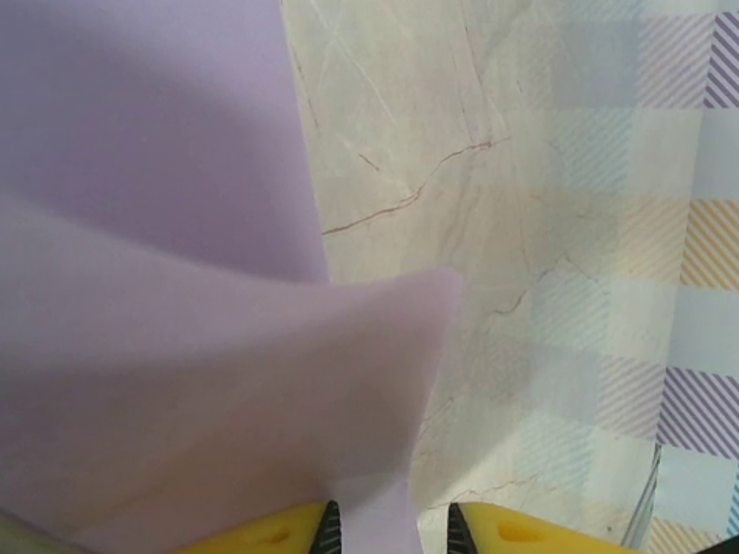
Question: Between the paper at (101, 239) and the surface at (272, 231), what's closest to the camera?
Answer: Pretty sure it's the paper at (101, 239).

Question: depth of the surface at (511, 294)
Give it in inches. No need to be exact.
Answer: I'd say 7 in.

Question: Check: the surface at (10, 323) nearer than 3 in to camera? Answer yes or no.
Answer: Yes.

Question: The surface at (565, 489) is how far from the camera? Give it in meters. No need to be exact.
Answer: Roughly 0.27 m from the viewpoint.

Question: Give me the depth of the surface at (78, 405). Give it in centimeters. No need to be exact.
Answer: It's 7 cm away.

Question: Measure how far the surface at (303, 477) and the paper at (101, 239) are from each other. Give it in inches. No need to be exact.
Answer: I get 2 in.

